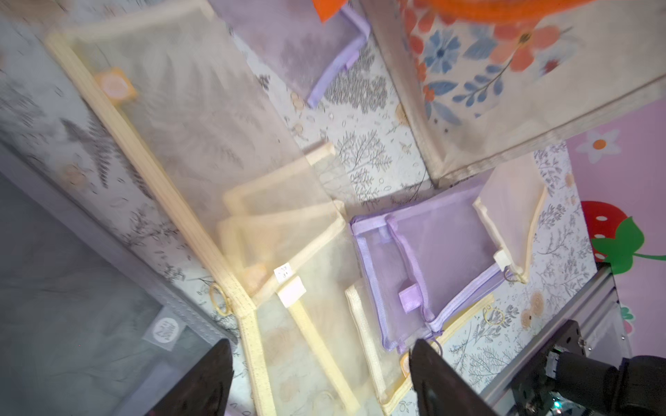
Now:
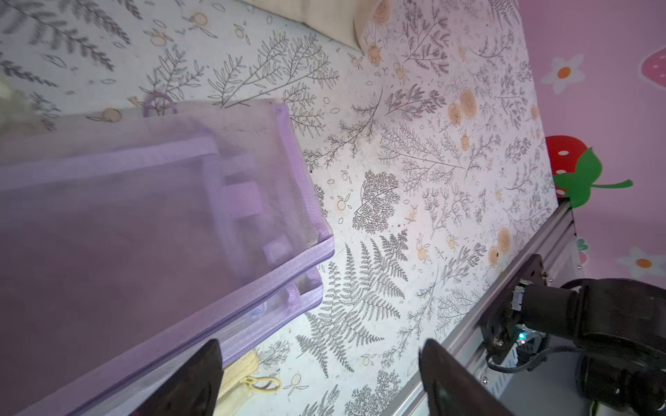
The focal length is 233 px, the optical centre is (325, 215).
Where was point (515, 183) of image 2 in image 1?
[549, 248]
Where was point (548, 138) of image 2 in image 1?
[585, 203]
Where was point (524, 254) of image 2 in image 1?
[559, 319]
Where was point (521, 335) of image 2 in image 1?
[557, 404]
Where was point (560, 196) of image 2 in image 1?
[599, 260]
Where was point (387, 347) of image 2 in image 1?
hidden
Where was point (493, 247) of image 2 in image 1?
[526, 310]
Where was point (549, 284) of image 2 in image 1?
[588, 353]
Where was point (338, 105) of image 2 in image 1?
[390, 184]
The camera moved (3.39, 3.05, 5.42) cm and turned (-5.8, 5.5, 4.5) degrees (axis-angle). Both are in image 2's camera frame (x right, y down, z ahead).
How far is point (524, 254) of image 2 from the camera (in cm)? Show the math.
Same point in image 1: (559, 319)
Lens distortion: small, but non-square pixels can throw off triangulation
Depth ≈ 39.1 cm
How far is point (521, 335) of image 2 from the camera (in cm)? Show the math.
Same point in image 1: (557, 404)
Lens distortion: small, but non-square pixels can throw off triangulation
Depth ≈ 34.9 cm
